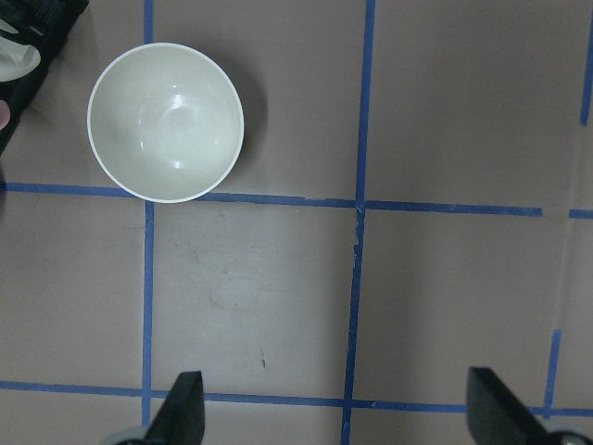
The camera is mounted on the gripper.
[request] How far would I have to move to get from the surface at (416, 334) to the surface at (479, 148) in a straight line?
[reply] Close to 22cm.
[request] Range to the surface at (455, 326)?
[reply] About 50cm.
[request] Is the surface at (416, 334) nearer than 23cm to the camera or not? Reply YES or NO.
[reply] NO
